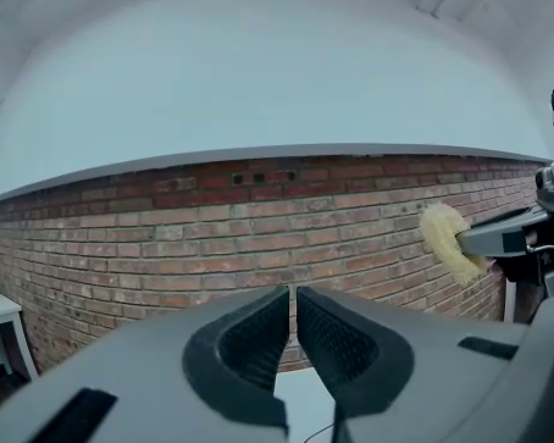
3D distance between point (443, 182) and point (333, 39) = 82 cm
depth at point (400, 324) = 6 cm
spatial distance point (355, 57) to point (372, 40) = 20 cm
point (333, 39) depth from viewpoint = 53 cm
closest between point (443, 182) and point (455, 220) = Point (455, 220)
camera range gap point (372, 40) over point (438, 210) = 37 cm
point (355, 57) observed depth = 52 cm
